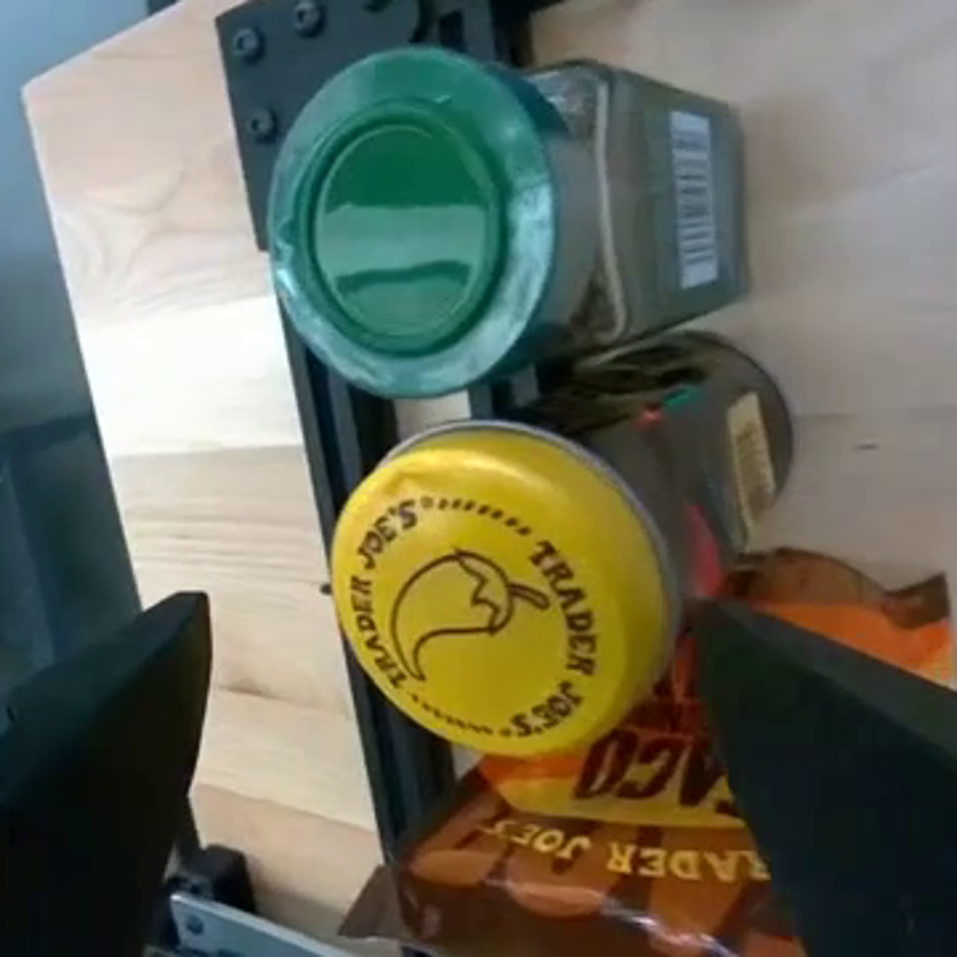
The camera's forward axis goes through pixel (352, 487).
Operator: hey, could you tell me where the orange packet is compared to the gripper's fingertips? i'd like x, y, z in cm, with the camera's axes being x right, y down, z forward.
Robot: 4.6, 3.0, 2.6
